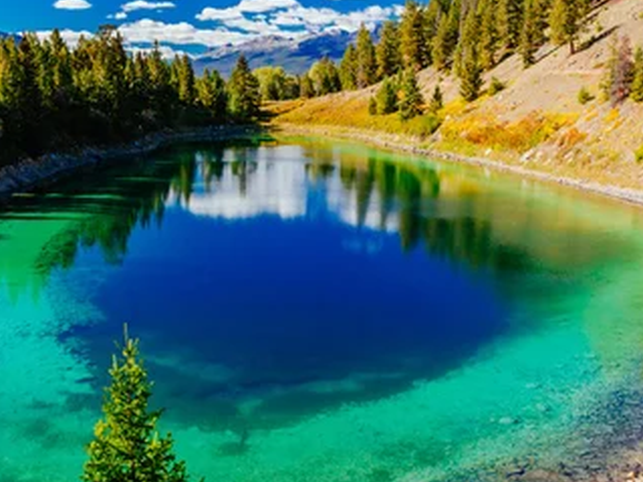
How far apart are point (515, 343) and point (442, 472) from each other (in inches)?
493

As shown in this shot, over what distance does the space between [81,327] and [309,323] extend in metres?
11.7

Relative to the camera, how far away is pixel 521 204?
68.2 metres

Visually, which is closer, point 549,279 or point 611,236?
point 549,279

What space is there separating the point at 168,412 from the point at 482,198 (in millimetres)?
54584

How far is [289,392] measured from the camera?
25832mm

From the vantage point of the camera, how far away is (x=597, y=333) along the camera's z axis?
33.0 meters

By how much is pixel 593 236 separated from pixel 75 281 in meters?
40.3

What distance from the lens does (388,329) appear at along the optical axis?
109ft

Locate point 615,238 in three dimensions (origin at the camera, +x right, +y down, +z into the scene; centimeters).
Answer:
(2340, -20, 5328)

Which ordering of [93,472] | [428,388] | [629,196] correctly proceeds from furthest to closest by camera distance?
[629,196], [428,388], [93,472]

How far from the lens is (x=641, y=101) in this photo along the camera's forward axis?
265ft

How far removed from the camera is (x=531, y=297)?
38.8 meters

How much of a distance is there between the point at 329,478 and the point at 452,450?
4582 millimetres

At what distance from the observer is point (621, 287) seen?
40.7 meters

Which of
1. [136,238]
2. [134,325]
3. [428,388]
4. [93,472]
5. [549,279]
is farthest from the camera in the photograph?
[136,238]

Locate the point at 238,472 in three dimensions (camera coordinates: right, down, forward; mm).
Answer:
(-2653, 7322, 20306)

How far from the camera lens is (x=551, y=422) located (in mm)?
24030

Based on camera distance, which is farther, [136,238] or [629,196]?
[629,196]

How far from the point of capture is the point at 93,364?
90.8ft

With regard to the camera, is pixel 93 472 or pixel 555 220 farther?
pixel 555 220

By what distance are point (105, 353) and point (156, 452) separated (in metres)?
20.1

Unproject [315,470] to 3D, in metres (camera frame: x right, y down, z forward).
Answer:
(-0.24, 7.31, 20.62)
